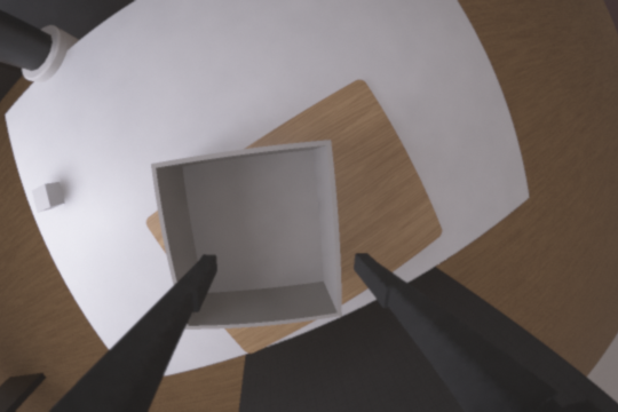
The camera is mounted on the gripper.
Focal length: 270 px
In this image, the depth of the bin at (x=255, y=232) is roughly 304 mm.
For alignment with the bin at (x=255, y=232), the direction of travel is left.
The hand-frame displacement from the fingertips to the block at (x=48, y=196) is 301 mm to the left, 23 mm up and 140 mm forward.
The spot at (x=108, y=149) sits 282 mm from the gripper's fingertips.
